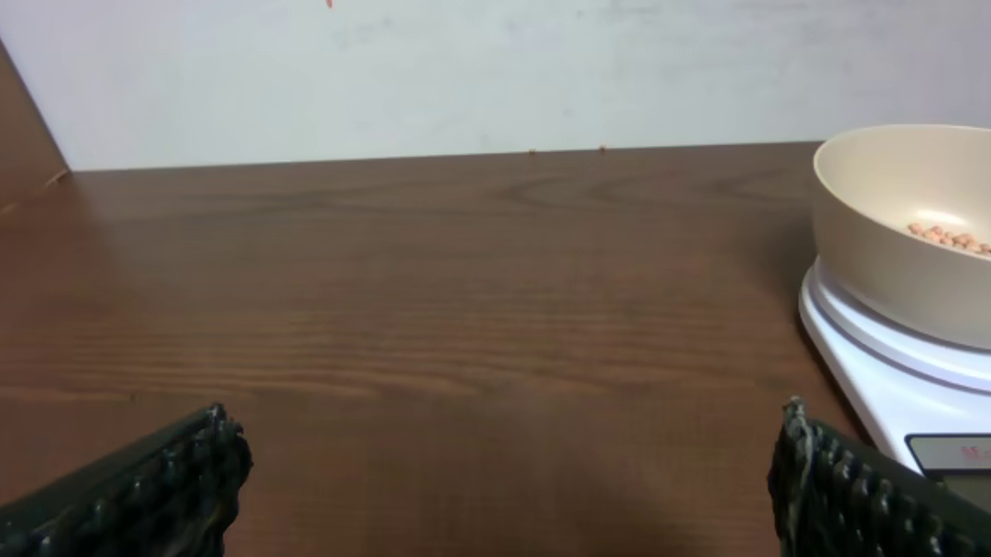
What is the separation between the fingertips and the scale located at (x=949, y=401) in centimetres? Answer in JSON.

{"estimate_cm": 27.7}

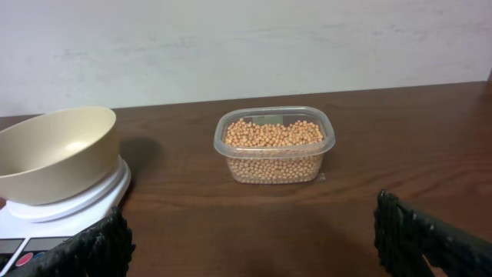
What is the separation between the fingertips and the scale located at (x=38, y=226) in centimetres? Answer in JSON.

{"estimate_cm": 32.2}

